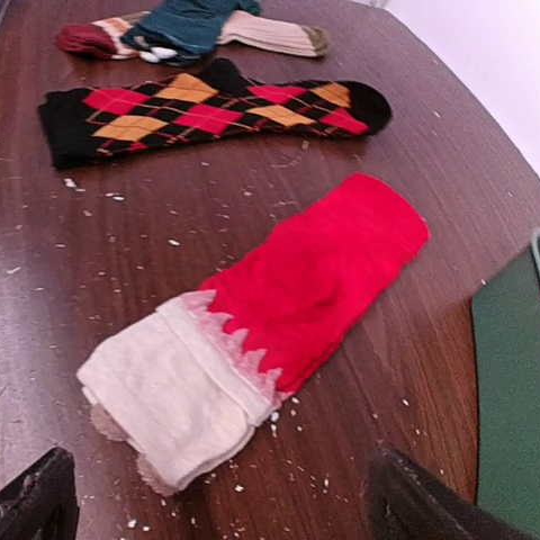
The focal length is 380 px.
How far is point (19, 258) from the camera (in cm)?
21.4
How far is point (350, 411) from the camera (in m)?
0.20
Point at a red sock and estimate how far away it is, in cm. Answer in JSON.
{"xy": [324, 276], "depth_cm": 23.0}
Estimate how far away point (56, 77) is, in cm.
30.6
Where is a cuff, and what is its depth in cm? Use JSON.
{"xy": [172, 388], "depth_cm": 17.5}
